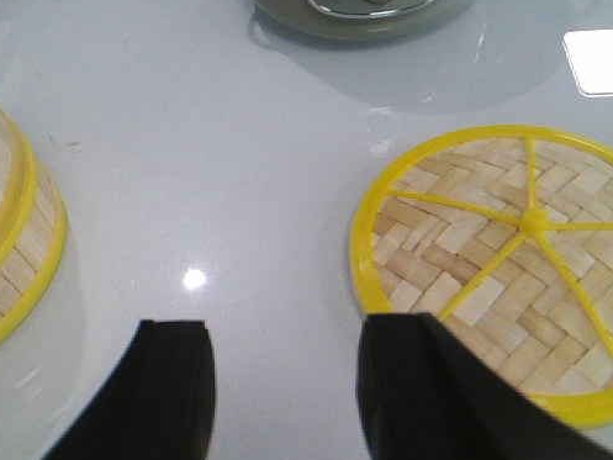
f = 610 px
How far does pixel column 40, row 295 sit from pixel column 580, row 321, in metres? I get 0.346 metres.
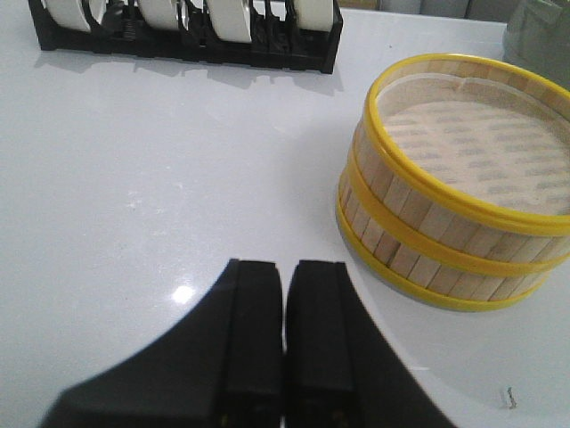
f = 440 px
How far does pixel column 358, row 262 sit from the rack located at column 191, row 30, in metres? I get 0.411 metres.
